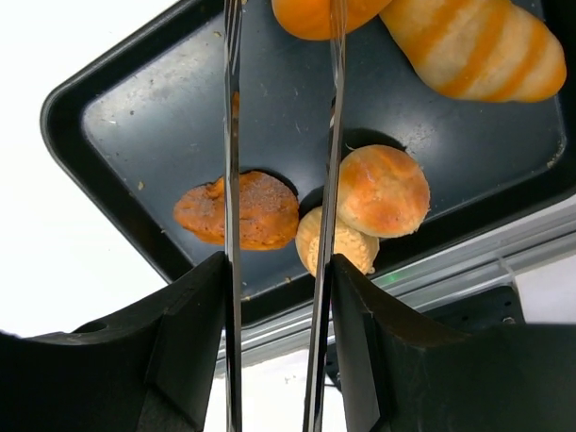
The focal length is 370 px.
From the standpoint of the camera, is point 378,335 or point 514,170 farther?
point 514,170

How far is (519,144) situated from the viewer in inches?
10.64

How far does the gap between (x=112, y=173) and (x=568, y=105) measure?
33.3cm

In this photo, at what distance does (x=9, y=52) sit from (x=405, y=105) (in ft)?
0.88

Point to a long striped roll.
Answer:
(473,41)

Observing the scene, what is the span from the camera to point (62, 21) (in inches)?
9.18

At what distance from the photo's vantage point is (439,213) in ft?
0.98

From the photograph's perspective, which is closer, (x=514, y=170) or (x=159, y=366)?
(x=159, y=366)

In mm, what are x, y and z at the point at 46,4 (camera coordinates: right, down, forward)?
(-150, -132, 229)

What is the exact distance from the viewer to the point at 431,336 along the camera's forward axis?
6.8 centimetres

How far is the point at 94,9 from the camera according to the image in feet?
0.75

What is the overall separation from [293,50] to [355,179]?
0.308 feet

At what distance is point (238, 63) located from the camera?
24.4cm

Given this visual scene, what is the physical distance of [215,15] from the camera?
0.23 meters

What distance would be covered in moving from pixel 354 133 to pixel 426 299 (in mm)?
183

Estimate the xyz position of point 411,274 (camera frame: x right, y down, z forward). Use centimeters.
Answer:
(11.4, 5.4, 34.1)

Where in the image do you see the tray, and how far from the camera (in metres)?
[125, 131], 0.269 metres

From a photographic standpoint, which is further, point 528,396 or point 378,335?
point 378,335

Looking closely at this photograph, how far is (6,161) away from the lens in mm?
282

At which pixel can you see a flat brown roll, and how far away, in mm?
(267, 211), 264 mm
